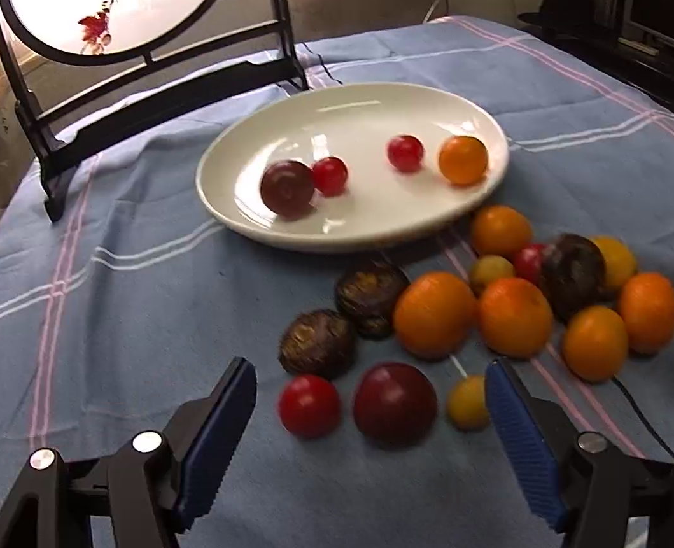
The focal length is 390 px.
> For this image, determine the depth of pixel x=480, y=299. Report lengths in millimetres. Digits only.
195
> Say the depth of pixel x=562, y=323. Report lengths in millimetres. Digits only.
201
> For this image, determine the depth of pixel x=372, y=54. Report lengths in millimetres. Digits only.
558
